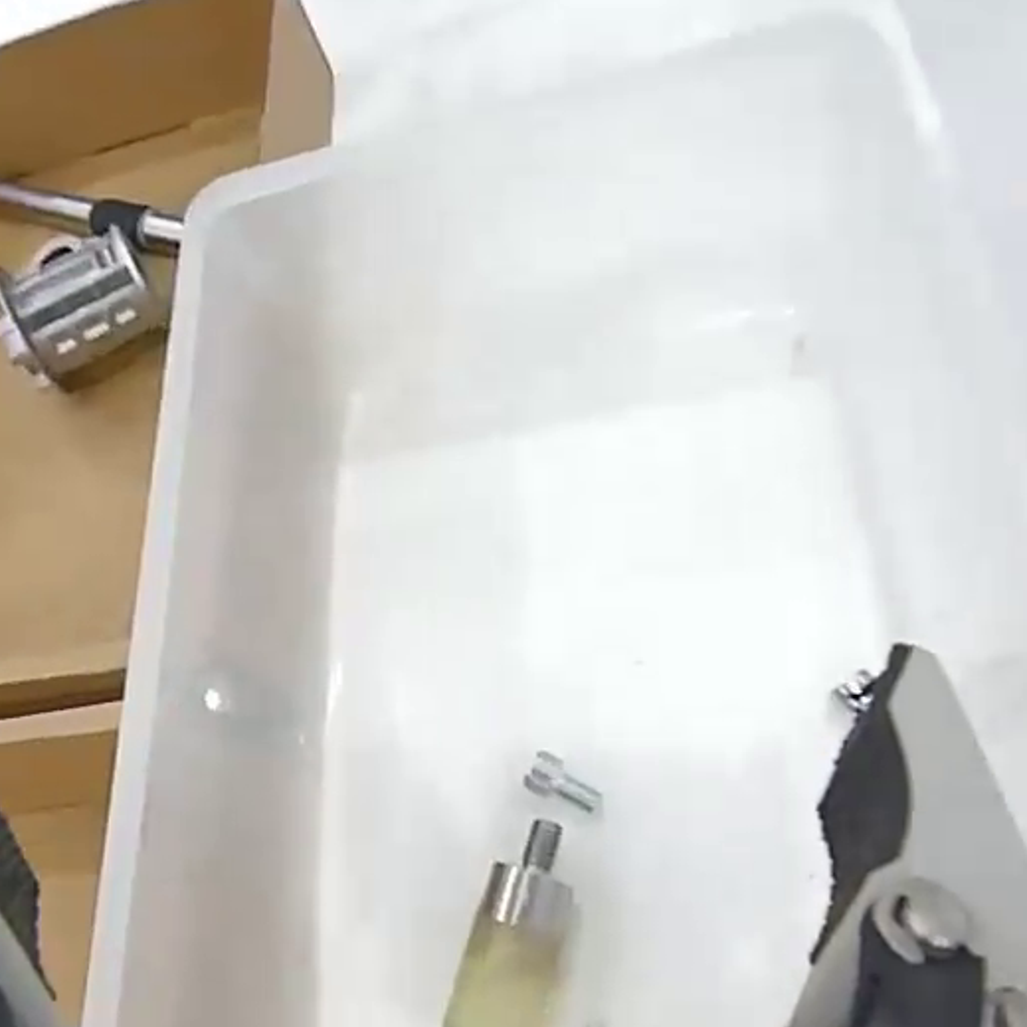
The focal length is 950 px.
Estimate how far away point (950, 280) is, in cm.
20.3
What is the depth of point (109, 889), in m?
0.203
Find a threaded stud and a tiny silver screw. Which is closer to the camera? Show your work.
Threaded stud: pixel (517, 944), depth ≈ 24.3 cm
Tiny silver screw: pixel (560, 784), depth ≈ 27.3 cm
Comparison: 24.3 < 27.3
Answer: threaded stud
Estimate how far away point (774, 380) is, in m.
0.307
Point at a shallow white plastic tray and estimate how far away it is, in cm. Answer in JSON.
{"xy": [196, 491], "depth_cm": 25.7}
